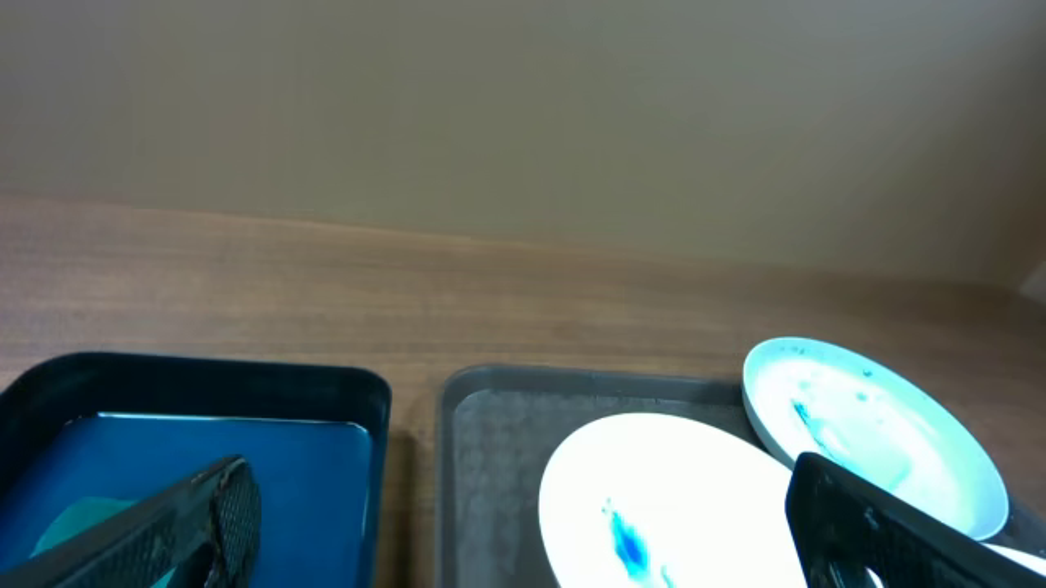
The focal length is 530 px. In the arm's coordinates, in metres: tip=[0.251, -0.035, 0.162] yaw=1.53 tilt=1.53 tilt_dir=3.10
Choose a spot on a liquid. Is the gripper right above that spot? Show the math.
Liquid: pixel (115, 458)
Where the gripper would land: below the image
Error right in the image ≈ -0.187 m
Error up in the image ≈ 0.134 m
Image right, in the arm's axes = (cos(yaw), sin(yaw)) = (cos(1.53), sin(1.53)) = (0.041, 0.999)
Image up, in the arm's axes = (-sin(yaw), cos(yaw)) = (-0.999, 0.041)
Move = error right × image right + error up × image up = -0.187 × (0.041, 0.999) + 0.134 × (-0.999, 0.041) = (-0.142, -0.181) m
Target = tip + move = (0.251, -0.035) + (-0.142, -0.181) = (0.109, -0.216) m
Length of the move = √((-0.142)² + (-0.181)²) = 0.230 m
Lined up (within 0.02 m)? 0.230 ≥ 0.02, so no
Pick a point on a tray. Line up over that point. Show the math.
Tray: pixel (514, 409)
Where the gripper would land: below the image
Error right in the image ≈ 0.026 m
Error up in the image ≈ 0.223 m
Image right, in the arm's axes = (cos(yaw), sin(yaw)) = (cos(1.53), sin(1.53)) = (0.041, 0.999)
Image up, in the arm's axes = (-sin(yaw), cos(yaw)) = (-0.999, 0.041)
Move = error right × image right + error up × image up = 0.026 × (0.041, 0.999) + 0.223 × (-0.999, 0.041) = (-0.222, 0.035) m
Target = tip + move = (0.251, -0.035) + (-0.222, 0.035) = (0.029, 0.000) m
Length of the move = √((-0.222)² + 0.035²) = 0.225 m
Lined up before the move (within 0.02 m)? 0.225 ≥ 0.02, so no
